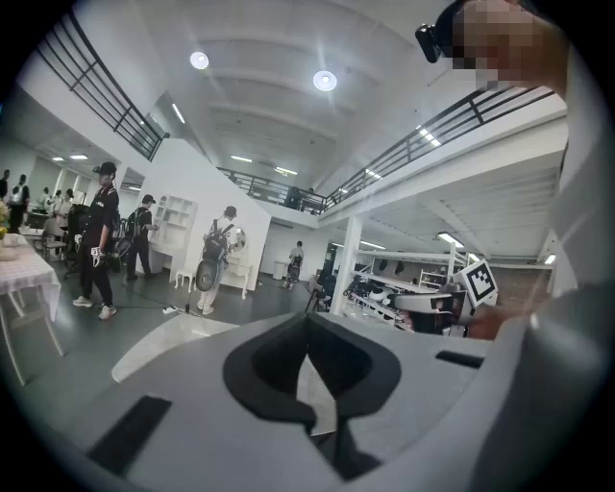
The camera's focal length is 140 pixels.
Is the surface at x=188, y=251 farther from the camera than the surface at x=275, y=112, or is it the other way around? Reply in plain English.
Seen from the camera, of the surface at x=188, y=251 and the surface at x=275, y=112 the further one is the surface at x=275, y=112.

Depth reading at the surface at x=369, y=138 in cm? Reply in plain English.
Along the camera's viewing axis, the surface at x=369, y=138 is 414 cm out.

If I'm looking through this camera, how far away is the surface at x=274, y=159 in cm? Reply in plain English.
By my estimate, the surface at x=274, y=159 is 694 cm from the camera.

I want to know how far the surface at x=269, y=205 is from the camera. [cm] Reply in plain English.
Measured from the camera, the surface at x=269, y=205 is 510 cm away.

Which has the larger distance to the camera, the surface at x=285, y=253 or the surface at x=236, y=194? Reply in plain English.
Comparing the surface at x=236, y=194 and the surface at x=285, y=253, the more distant object is the surface at x=285, y=253.

Can you measure the surface at x=275, y=112 to the surface at x=269, y=205 in cm? Reply in plain English.
The real-world distance between the surface at x=275, y=112 and the surface at x=269, y=205 is approximately 355 cm.

